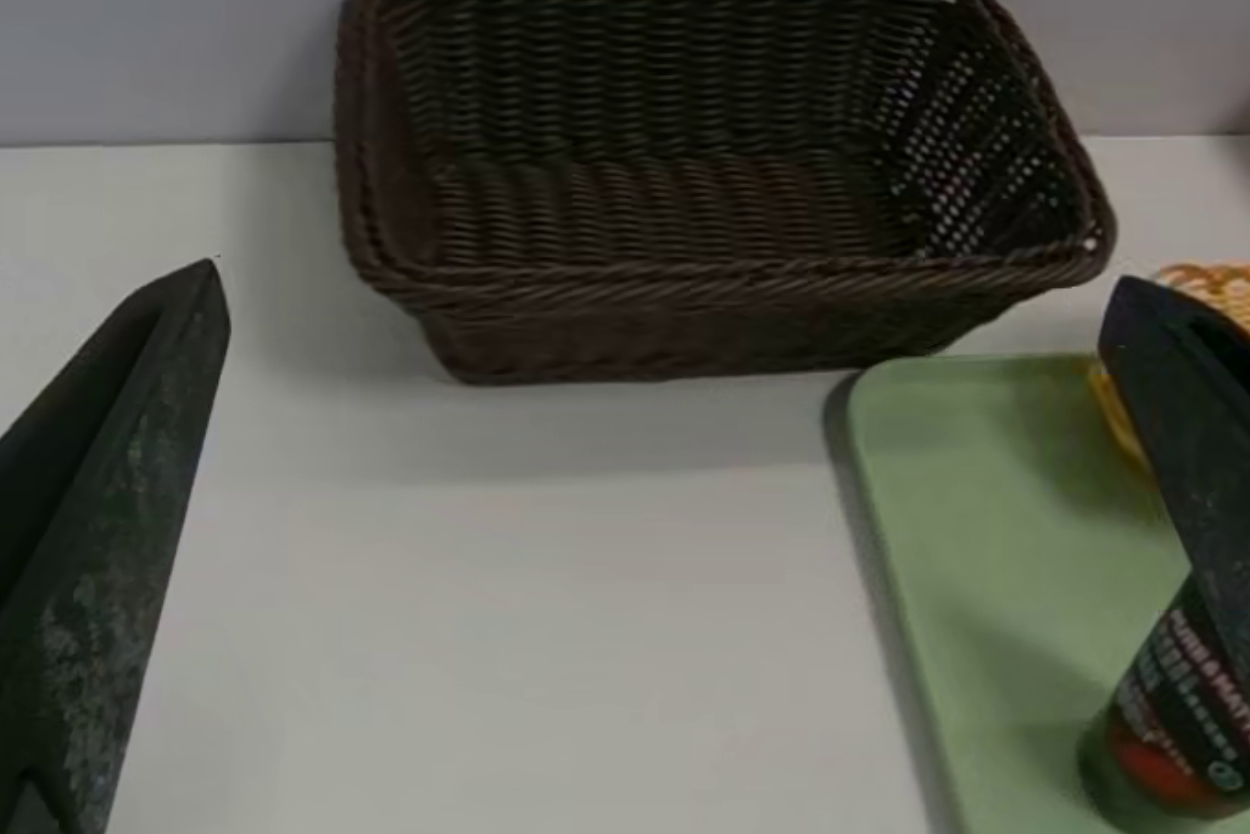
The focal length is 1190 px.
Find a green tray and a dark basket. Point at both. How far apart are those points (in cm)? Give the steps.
Green tray: pixel (1034, 557), depth ≈ 46.8 cm
Dark basket: pixel (707, 168), depth ≈ 59.4 cm
Gap across the image ≈ 20.7 cm
Depth gap = 59.4 - 46.8 = 12.6 cm
Straight-line distance = √(gap across the image² + depth gap²) = √(20.7² + 12.6²) = 24.2 cm
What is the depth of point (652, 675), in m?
0.429
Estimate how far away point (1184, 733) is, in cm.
36.0
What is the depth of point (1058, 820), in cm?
40.0
